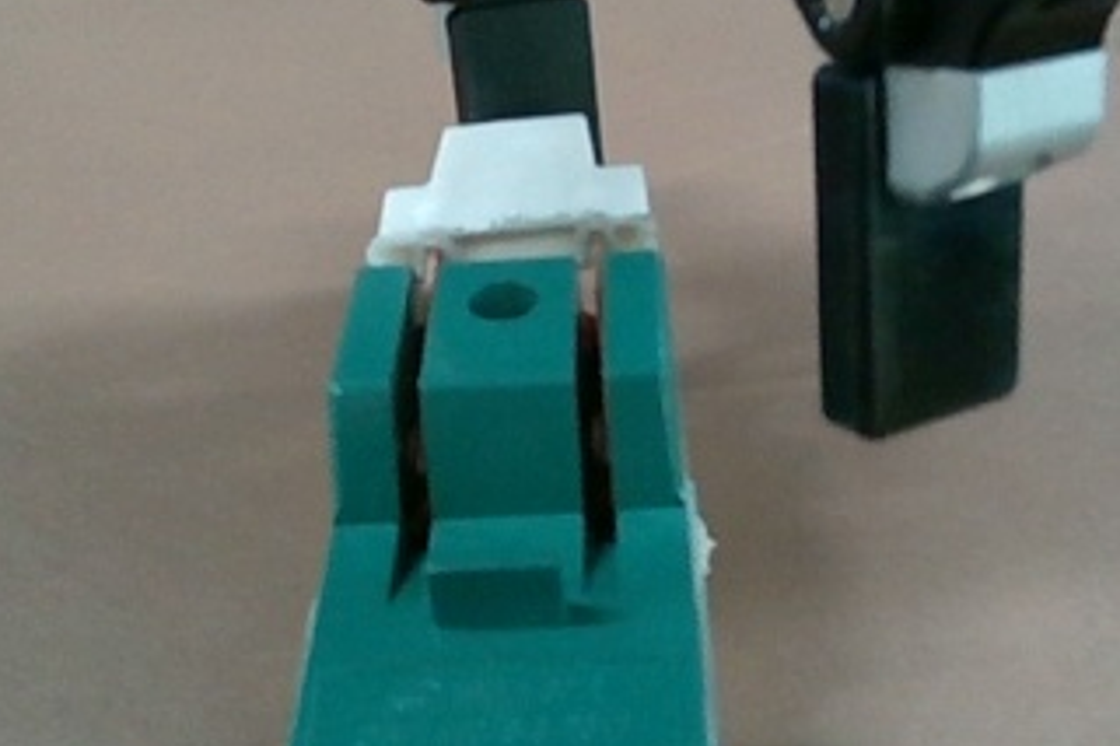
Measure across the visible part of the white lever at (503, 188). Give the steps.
Physical span ≈ 3.6 cm
Edge pixels: (386, 196), (641, 180)
Span in pixels = √((641 - 386)² + (196 - 180)²) = 256 px
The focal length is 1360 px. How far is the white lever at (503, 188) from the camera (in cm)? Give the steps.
Depth = focal length · physical span / span in pixels = 1360 · 3.6 / 256 = 19.1 cm
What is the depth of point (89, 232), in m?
0.29
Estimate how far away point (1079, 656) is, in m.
0.18
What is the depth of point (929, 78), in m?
0.13
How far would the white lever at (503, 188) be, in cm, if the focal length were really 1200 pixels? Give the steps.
Depth = focal length · physical span / span in pixels = 1200 · 3.6 / 256 = 16.9 cm
